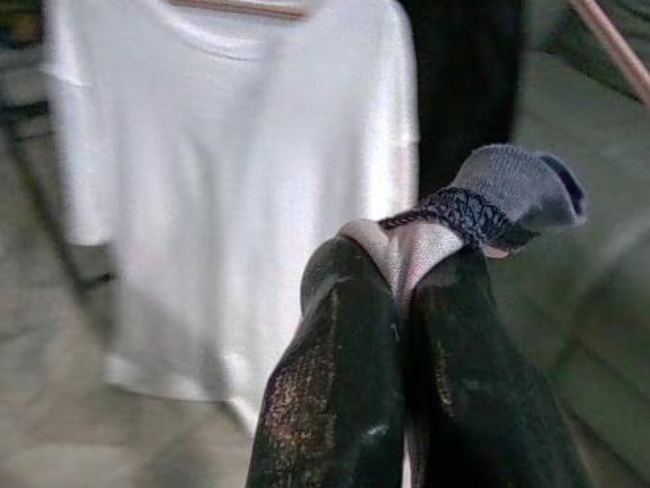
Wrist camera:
If you measured from the camera, would point 344,12 or point 334,180 be closer? Answer: point 344,12
Which is farther away in this picture, point 389,183 or point 17,427? Answer: point 17,427
is point 118,446 more distant from the lens than point 251,67
Write 1 for yes and 0 for no. Answer: 1
Work out how far point 476,255 is from the camera's viewpoint. Answer in cm. Digits only. Answer: 7.9
what's the real distance point 334,180 to point 251,67
Answer in cm. Digits only. Answer: 16.2
